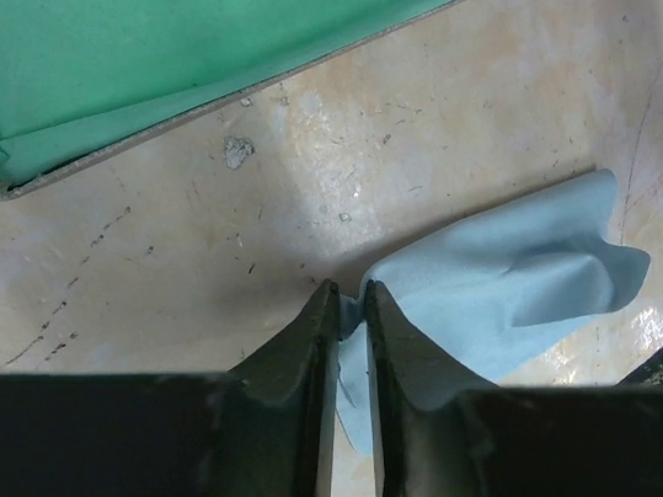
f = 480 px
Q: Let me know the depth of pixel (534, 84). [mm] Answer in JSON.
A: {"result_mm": 171}
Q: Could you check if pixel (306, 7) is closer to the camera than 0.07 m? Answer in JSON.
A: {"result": false}
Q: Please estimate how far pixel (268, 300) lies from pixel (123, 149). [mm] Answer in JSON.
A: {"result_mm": 59}
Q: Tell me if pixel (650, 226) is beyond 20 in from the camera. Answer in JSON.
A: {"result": false}
